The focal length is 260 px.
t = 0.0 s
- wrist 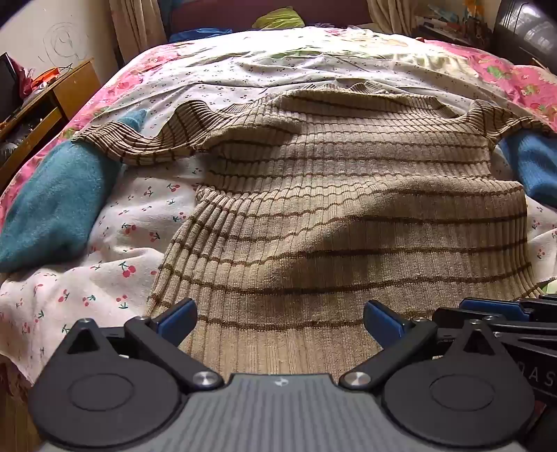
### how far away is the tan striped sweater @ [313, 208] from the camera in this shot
Close to 23.2 cm.

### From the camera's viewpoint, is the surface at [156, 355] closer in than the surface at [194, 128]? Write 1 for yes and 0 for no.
1

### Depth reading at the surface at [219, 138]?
It's roughly 29.2 cm from the lens.

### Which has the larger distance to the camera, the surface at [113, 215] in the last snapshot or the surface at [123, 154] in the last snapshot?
I'd go with the surface at [123, 154] in the last snapshot.

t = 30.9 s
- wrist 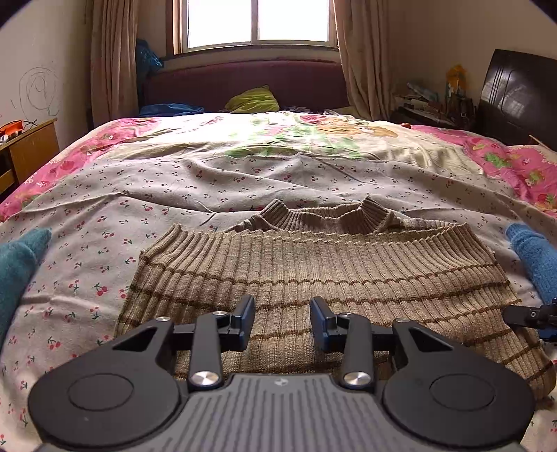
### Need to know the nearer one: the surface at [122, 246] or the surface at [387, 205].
The surface at [122, 246], it seems.

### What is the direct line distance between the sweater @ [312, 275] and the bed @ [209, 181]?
Just about 27.2 cm.

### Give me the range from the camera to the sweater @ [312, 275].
Looks like 21.9 cm.

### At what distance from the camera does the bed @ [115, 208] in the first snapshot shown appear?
28.3 cm, roughly.

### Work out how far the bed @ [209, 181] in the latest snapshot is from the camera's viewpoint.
Depth: 41.0 cm.

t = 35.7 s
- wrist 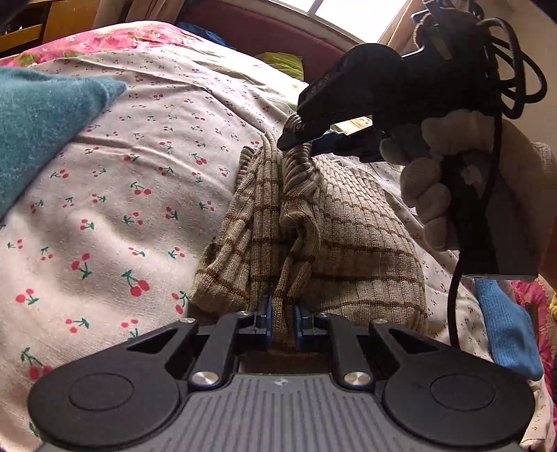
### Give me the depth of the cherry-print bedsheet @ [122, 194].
Around 16.8 cm.

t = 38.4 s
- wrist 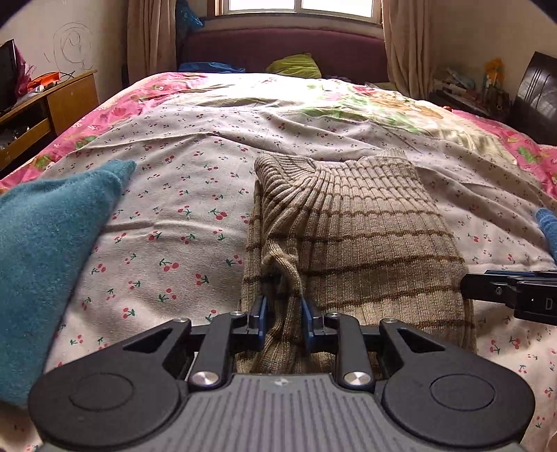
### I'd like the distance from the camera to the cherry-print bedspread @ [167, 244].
It's about 22.3 cm away.

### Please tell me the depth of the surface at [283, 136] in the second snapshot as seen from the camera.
The depth is 63.1 cm.

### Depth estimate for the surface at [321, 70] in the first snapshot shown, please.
Maybe 46.4 cm.

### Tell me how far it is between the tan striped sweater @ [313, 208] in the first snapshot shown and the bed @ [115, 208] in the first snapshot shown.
About 24.8 cm, straight-line.

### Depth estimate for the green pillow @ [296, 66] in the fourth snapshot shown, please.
152.8 cm or so.

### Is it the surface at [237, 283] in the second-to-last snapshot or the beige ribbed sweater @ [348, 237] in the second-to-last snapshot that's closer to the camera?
Should be the surface at [237, 283] in the second-to-last snapshot.

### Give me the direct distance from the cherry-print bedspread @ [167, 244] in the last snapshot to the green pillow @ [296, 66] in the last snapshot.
Around 180.8 cm.

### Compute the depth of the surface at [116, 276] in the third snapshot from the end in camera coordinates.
About 22.5 cm from the camera.

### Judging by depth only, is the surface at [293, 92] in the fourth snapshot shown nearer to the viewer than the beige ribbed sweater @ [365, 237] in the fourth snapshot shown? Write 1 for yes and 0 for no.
0

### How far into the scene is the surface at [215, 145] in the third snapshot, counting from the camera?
Looks like 26.9 cm.

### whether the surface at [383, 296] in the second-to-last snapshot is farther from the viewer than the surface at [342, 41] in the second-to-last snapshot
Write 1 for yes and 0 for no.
0

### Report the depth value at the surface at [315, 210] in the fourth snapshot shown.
Approximately 20.1 cm.

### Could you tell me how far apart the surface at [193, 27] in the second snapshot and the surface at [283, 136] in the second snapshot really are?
206.3 cm or so.

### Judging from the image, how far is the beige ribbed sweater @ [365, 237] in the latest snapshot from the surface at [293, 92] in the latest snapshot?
Straight line: 72.5 cm.

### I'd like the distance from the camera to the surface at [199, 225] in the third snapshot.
Roughly 19.7 cm from the viewpoint.

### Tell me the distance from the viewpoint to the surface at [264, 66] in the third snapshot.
About 87.9 cm.

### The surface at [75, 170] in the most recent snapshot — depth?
I'd estimate 32.9 cm.

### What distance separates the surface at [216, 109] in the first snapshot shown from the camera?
The camera is 40.1 cm from the surface at [216, 109] in the first snapshot shown.

